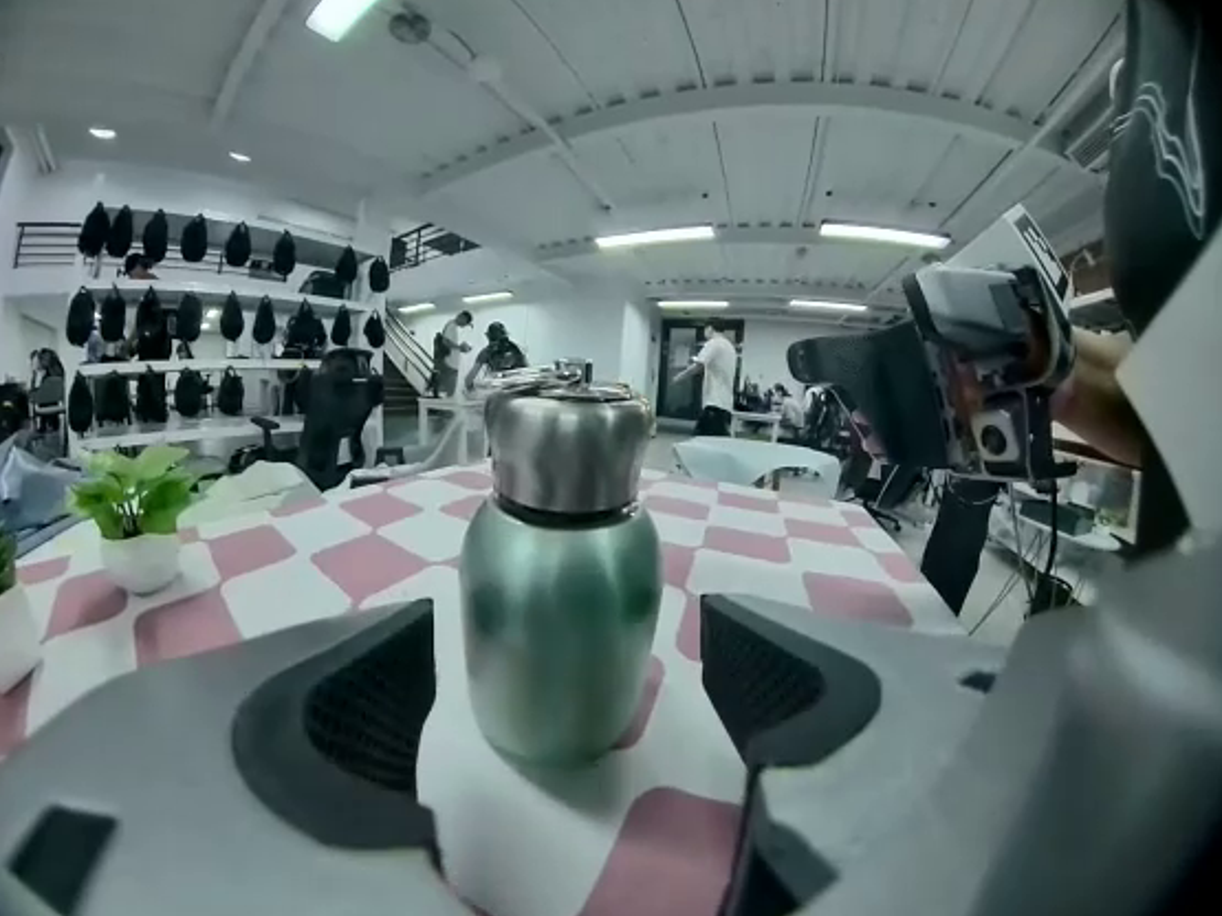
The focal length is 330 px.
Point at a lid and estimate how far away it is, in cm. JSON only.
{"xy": [571, 437], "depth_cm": 8.4}
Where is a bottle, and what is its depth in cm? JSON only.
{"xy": [560, 553], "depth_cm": 8.7}
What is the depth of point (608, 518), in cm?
9.4
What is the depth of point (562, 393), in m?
0.089
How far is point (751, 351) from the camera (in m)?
4.955
